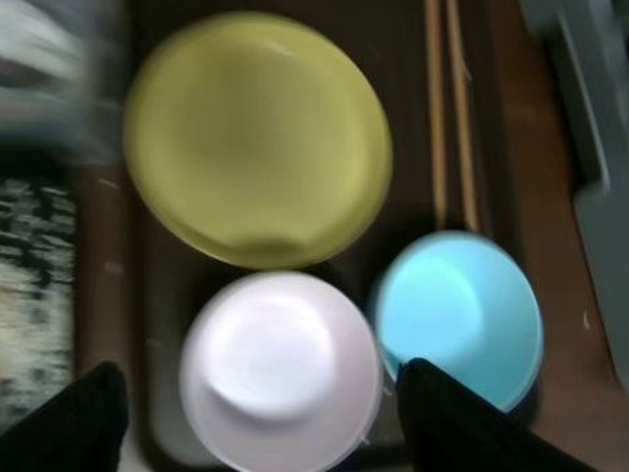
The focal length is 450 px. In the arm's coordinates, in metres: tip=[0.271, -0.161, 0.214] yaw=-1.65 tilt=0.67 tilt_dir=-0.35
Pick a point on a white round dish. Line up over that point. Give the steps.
White round dish: at (280, 371)
Where the gripper would land: (196, 337)
Error right in the image ≈ 0.061 m
Error up in the image ≈ -0.025 m
Image right, in the arm's axes = (cos(yaw), sin(yaw)) = (cos(-1.65), sin(-1.65)) = (-0.079, -0.997)
Image up, in the arm's axes = (-sin(yaw), cos(yaw)) = (0.997, -0.079)
Move = error right · image right + error up · image up = 0.061 · (-0.079, -0.997) + (-0.025) · (0.997, -0.079) = (-0.030, -0.059) m
Target = tip + move = (0.271, -0.161) + (-0.030, -0.059) = (0.241, -0.220) m
Distance to move = √((-0.030)² + (-0.059)²) = 0.066 m
Lined up to begin with (within 0.02 m)? 0.066 ≥ 0.02, so no
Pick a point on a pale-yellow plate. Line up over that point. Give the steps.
Pale-yellow plate: at (257, 134)
Where the gripper would land: (196, 337)
Error right in the image ≈ 0.043 m
Error up in the image ≈ 0.144 m
Image right, in the arm's axes = (cos(yaw), sin(yaw)) = (cos(-1.65), sin(-1.65)) = (-0.079, -0.997)
Image up, in the arm's axes = (-sin(yaw), cos(yaw)) = (0.997, -0.079)
Move = error right · image right + error up · image up = 0.043 · (-0.079, -0.997) + 0.144 · (0.997, -0.079) = (0.140, -0.054) m
Target = tip + move = (0.271, -0.161) + (0.140, -0.054) = (0.411, -0.215) m
Distance to move = √(0.140² + (-0.054)²) = 0.150 m
Lined up to begin with (within 0.02 m)? 0.150 ≥ 0.02, so no
